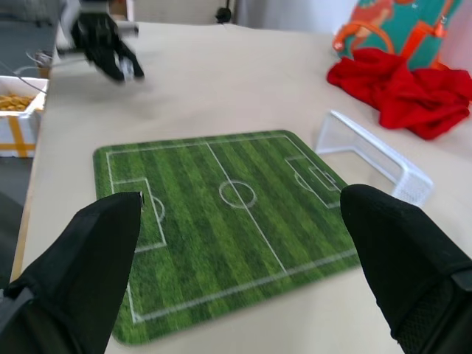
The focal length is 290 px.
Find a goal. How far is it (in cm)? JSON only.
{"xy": [372, 158], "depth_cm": 35.3}
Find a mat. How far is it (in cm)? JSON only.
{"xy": [222, 220], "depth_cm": 24.2}
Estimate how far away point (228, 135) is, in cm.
35.4
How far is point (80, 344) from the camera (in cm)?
6.0
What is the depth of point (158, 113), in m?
0.374
